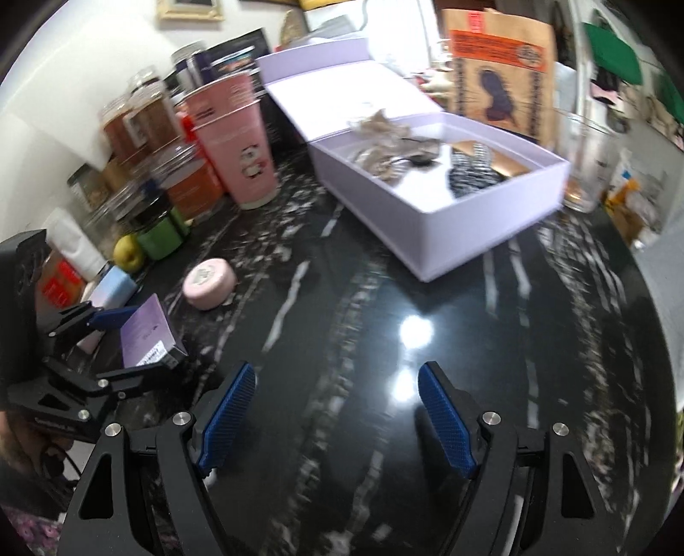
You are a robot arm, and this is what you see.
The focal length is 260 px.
If you measured straight from the point at (190, 196) to the point at (147, 228) with a ruler, what would you get?
1) 5.0cm
2) 7.7cm
3) 3.2cm
Answer: 2)
What's the spatial distance between the point at (184, 182) and the point at (212, 220)?
1) 7.1cm
2) 3.3cm
Answer: 1)
Which is nearer to the camera, would you say: the point at (320, 465) or the point at (190, 196)?
1) the point at (320, 465)
2) the point at (190, 196)
Answer: 1)
In three-dimensional space, how far apart are the point at (317, 72) and the point at (320, 465)?
1) 36.4cm
2) 55.1cm
Answer: 2)
How far back from the point at (394, 350) is the point at (212, 220) along the optical axis?
1) 35.8cm
2) 17.6cm
3) 72.8cm
4) 148.1cm
Answer: 2)
